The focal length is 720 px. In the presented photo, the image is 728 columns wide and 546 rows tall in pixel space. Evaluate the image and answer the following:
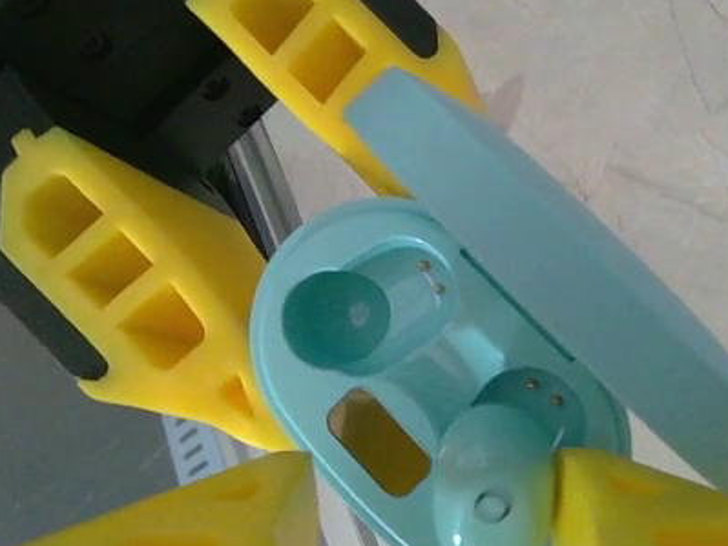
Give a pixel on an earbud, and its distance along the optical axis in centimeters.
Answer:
(495, 481), 8.5 centimeters

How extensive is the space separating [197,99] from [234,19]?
49 mm

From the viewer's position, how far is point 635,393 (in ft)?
0.20

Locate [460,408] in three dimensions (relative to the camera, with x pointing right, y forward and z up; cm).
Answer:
(1.3, 9.8, -1.8)

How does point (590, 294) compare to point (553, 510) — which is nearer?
point (590, 294)

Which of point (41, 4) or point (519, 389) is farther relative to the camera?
point (41, 4)

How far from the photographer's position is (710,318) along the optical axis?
29.5 centimetres

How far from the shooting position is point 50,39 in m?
0.12

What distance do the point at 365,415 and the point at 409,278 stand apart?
2.0 centimetres

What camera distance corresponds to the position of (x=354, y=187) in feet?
1.37

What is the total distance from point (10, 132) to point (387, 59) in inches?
2.33

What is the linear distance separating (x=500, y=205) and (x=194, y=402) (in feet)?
0.22

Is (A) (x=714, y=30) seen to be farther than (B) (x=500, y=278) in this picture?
Yes

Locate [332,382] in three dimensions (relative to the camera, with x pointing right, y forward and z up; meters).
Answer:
(-0.004, 0.102, -0.015)

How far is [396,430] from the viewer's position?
10.0cm

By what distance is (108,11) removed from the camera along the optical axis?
0.13m

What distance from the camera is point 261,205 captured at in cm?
45.7

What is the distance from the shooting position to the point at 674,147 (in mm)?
313
